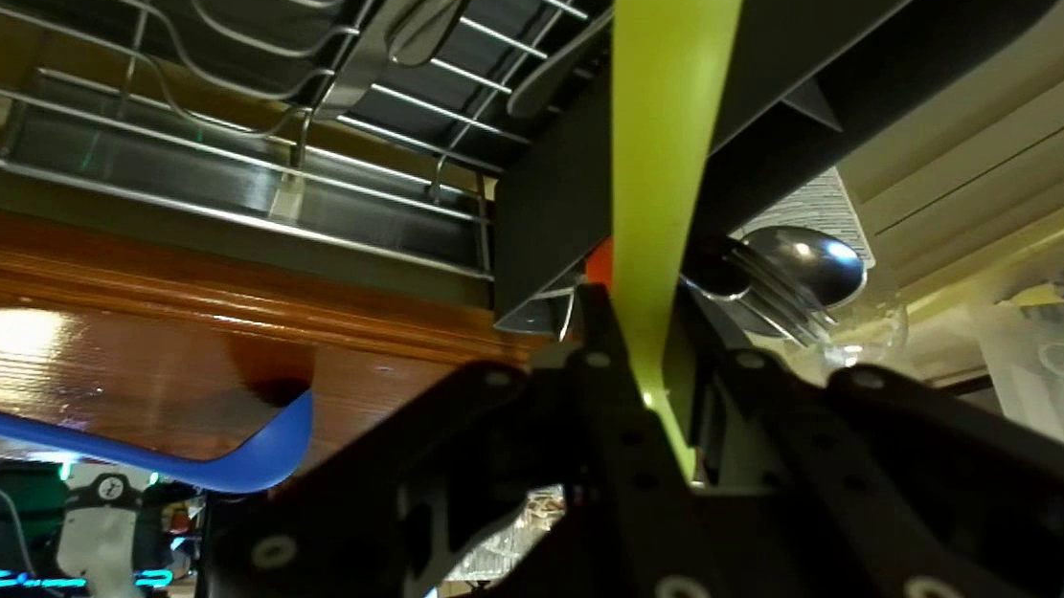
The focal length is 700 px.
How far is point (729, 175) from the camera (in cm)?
33.0
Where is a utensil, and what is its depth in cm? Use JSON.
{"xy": [808, 254], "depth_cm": 31.2}
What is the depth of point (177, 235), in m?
0.378
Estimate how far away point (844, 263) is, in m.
0.304
